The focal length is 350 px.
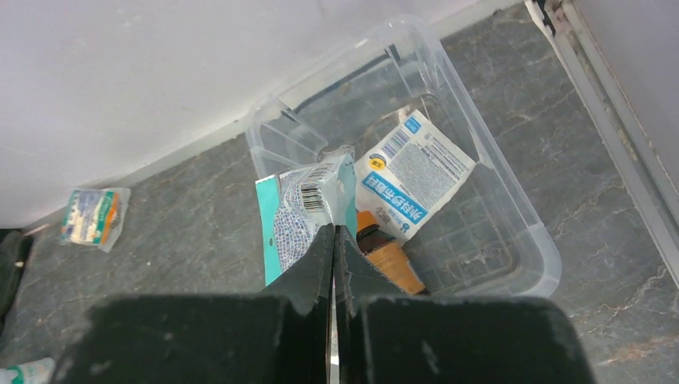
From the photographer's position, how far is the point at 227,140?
1.502 ft

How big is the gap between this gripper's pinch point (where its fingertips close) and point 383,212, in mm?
199

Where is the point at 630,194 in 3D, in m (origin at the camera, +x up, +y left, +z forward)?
(-0.001, -0.239, 0.279)

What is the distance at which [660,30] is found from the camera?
0.249 meters

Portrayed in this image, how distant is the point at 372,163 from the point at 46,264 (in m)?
0.583

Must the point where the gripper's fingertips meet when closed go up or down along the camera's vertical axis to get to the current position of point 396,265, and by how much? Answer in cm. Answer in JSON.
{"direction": "down", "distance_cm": 4.7}

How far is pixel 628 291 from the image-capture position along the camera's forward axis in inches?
10.61

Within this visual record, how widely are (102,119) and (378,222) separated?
348mm

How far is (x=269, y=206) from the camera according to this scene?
21.0cm

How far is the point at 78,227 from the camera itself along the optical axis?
1.685ft

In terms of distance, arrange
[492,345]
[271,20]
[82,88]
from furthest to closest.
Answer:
[82,88] → [271,20] → [492,345]

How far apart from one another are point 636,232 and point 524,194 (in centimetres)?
15.2

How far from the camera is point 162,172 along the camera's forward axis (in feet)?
1.631

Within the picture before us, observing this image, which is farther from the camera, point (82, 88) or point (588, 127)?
point (82, 88)

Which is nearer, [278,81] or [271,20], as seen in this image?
[271,20]

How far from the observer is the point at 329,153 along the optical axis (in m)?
0.393

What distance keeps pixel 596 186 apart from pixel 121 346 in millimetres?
352

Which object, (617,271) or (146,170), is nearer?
(617,271)

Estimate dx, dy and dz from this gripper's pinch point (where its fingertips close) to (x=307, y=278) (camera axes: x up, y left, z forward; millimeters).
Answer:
(-5, 6, -63)

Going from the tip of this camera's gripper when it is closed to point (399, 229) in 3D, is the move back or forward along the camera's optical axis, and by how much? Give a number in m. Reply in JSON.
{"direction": "forward", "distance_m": 0.183}

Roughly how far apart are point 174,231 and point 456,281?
1.201 ft

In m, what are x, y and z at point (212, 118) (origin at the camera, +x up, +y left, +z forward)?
(0.100, 0.167, 0.461)

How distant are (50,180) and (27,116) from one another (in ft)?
0.583

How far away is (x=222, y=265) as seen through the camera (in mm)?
428

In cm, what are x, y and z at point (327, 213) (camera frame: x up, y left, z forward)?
(-0.9, 0.5, 16.0)

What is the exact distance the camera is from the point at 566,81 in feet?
1.024

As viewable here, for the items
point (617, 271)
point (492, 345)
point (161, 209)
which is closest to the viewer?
point (492, 345)
